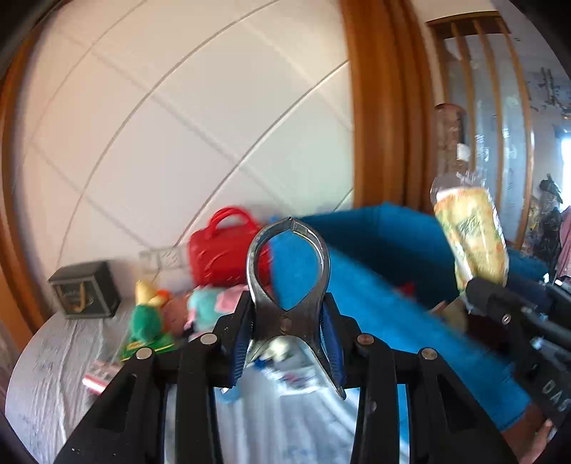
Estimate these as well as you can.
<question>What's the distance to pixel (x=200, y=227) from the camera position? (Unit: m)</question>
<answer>Roughly 0.716 m.</answer>
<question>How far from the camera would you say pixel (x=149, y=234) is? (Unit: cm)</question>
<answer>The depth is 65.3 cm.</answer>
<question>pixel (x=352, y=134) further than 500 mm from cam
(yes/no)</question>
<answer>yes</answer>
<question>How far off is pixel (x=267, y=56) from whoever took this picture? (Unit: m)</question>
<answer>About 0.577 m.</answer>
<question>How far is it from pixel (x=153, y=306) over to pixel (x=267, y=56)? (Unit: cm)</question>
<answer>Just about 88.1 cm.</answer>
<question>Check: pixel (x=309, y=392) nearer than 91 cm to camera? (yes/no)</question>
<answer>yes</answer>
